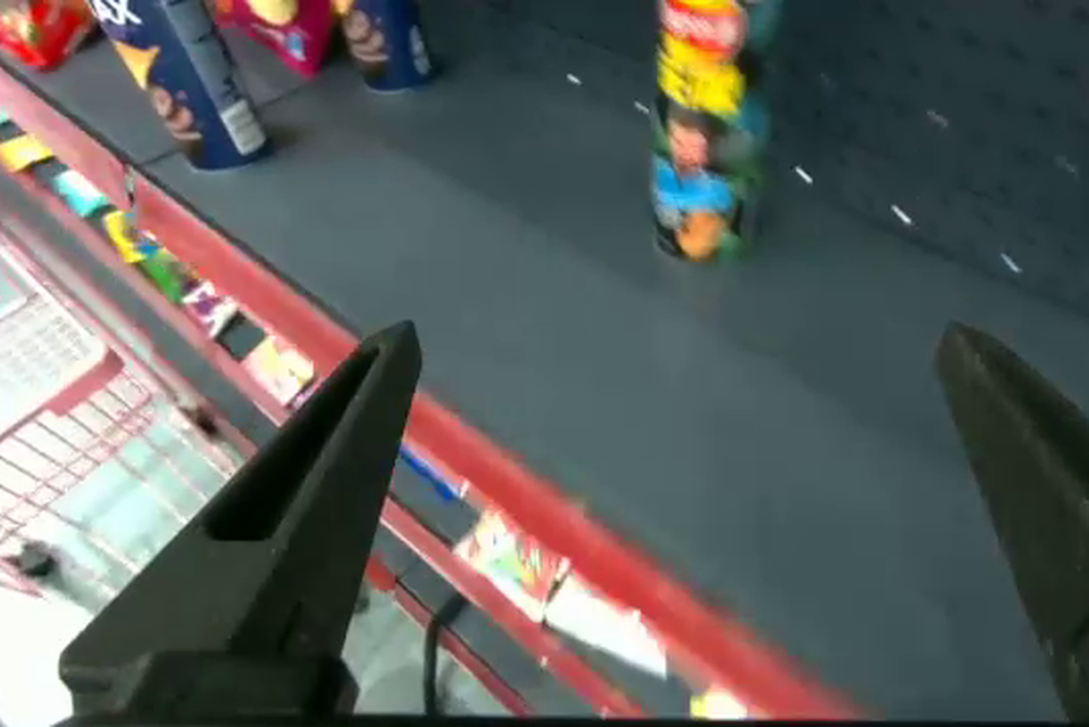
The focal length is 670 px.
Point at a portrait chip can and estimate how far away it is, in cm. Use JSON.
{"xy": [717, 31], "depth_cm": 32.1}
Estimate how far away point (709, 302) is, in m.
0.433
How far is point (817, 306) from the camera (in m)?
0.429
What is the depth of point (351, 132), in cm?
55.9
